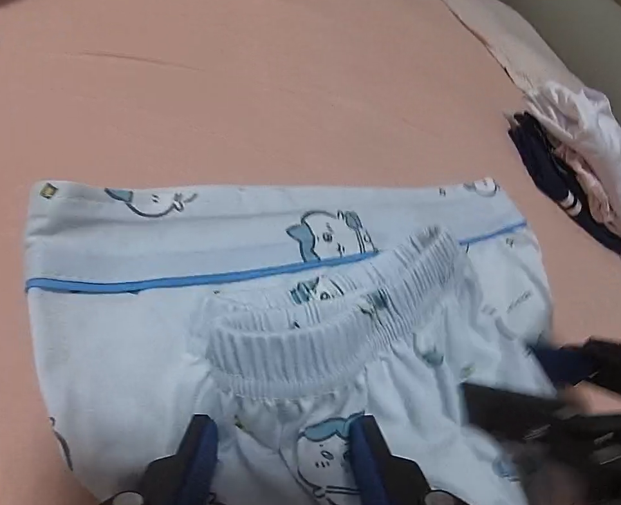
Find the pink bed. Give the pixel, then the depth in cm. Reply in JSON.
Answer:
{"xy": [224, 90], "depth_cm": 20.5}

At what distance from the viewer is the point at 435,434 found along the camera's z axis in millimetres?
127

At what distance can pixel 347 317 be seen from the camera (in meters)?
0.135

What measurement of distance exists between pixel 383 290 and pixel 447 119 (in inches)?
9.44

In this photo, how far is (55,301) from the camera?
105 millimetres

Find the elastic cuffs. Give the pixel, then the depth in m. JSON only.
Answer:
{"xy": [322, 336], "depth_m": 0.128}

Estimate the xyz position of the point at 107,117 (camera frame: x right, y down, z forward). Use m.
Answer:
(-0.091, -0.066, 0.160)

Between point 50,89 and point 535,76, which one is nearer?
point 50,89

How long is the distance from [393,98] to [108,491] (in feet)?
1.006

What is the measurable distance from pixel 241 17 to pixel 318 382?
279 millimetres

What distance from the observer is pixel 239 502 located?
0.314 feet

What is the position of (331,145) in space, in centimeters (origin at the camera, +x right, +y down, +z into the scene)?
(1.2, -6.0, 21.7)

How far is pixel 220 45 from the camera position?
0.764ft

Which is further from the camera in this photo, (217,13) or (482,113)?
(482,113)

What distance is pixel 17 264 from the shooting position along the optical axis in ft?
0.355

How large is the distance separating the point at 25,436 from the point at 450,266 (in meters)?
0.176

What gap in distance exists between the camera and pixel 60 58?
0.556 ft

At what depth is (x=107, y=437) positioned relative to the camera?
0.091 metres

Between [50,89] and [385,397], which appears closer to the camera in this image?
[385,397]
